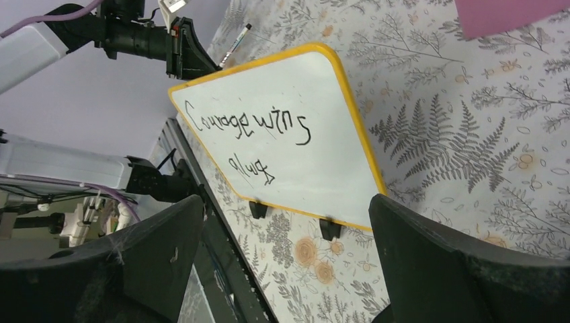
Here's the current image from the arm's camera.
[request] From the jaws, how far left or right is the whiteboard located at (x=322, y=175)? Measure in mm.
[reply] 39 millimetres right.
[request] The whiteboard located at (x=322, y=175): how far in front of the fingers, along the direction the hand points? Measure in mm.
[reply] 109 millimetres.
